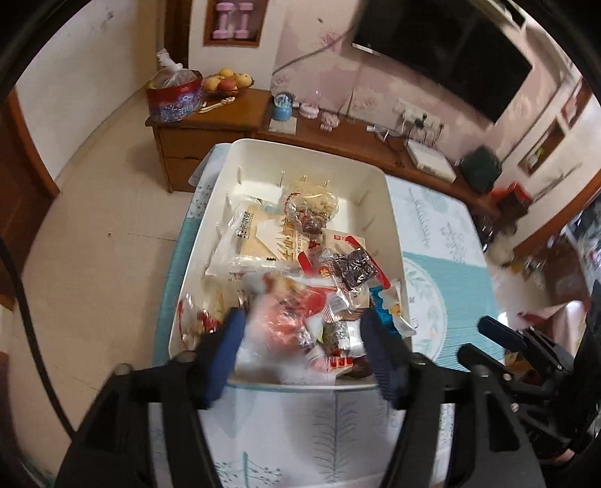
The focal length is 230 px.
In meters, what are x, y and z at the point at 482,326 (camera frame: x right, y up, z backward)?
(0.167, -0.065, -0.154)

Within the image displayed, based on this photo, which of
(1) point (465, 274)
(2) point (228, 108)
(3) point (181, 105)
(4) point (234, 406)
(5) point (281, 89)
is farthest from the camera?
(5) point (281, 89)

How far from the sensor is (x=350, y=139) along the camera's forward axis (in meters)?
1.063

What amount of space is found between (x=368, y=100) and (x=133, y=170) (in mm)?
1497

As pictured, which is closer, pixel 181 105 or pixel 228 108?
pixel 181 105

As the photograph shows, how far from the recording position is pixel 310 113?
1067 mm

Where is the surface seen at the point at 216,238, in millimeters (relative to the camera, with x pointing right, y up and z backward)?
(-110, 21, -294)

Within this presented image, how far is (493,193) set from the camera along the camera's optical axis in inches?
53.32

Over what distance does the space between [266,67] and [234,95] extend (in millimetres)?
262

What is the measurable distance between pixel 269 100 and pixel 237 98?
0.501 ft

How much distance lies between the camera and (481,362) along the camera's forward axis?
0.373 ft

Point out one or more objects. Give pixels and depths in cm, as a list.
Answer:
- white plastic bin (393,210): 30.6 cm
- red-and-white pouch (280,319): 17.7 cm

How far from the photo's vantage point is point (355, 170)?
13.92 inches

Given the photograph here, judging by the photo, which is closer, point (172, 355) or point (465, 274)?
point (172, 355)

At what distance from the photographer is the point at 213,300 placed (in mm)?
261

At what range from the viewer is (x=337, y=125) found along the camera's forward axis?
3.493 feet

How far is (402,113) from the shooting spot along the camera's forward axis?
1.129m

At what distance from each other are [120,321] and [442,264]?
1164 millimetres
